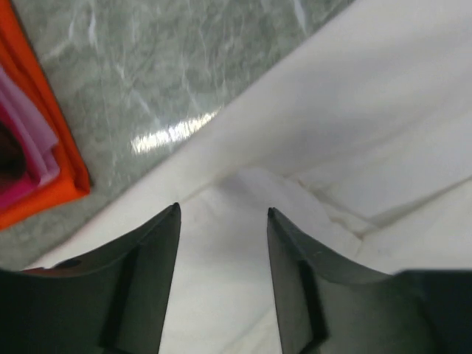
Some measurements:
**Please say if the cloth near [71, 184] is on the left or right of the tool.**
left

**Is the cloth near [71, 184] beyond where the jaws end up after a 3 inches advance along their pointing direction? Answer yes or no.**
no

